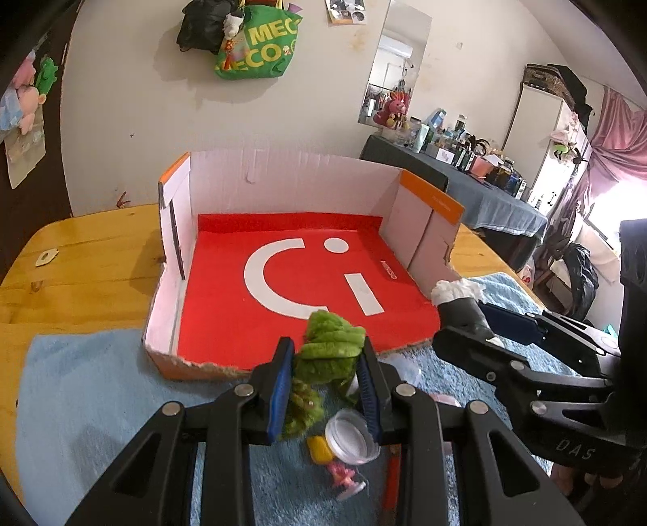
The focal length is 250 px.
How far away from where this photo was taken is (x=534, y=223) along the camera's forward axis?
3.675 feet

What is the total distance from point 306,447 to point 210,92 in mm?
1343

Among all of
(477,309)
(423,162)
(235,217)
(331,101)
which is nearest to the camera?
(477,309)

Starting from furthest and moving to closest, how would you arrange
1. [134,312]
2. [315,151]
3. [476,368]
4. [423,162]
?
[315,151] → [423,162] → [134,312] → [476,368]

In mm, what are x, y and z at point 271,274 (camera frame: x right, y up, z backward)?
(-55, 6, -258)

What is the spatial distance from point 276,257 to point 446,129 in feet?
4.976

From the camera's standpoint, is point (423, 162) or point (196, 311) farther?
point (423, 162)

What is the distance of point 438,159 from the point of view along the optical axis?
112.5 cm

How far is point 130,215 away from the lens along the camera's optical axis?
308mm

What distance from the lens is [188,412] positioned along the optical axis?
2.60 inches

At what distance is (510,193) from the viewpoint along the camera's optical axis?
116.6 centimetres

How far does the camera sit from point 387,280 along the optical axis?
284mm

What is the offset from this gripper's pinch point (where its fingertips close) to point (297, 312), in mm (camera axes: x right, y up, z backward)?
(-24, 6, -93)

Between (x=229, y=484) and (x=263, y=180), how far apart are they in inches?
11.54

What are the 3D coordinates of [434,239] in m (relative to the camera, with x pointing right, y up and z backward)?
(0.128, 0.048, -0.266)

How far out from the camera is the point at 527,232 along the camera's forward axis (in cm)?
115.9

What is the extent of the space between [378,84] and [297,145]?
583 millimetres

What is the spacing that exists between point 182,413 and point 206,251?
236mm

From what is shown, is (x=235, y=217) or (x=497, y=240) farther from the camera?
(x=497, y=240)

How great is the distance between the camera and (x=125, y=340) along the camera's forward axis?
157 millimetres

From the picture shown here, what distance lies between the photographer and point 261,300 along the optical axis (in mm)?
227

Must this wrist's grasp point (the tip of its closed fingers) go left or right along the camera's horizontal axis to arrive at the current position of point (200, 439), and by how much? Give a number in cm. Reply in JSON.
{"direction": "left", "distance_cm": 4.0}

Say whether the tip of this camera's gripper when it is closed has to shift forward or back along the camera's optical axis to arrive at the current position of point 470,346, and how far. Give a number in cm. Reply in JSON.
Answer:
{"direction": "back", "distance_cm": 2.7}

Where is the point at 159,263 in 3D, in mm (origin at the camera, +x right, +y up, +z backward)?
(-193, 21, -245)

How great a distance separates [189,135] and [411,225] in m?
1.214

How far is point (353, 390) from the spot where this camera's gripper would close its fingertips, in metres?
0.056

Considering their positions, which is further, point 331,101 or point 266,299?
point 331,101
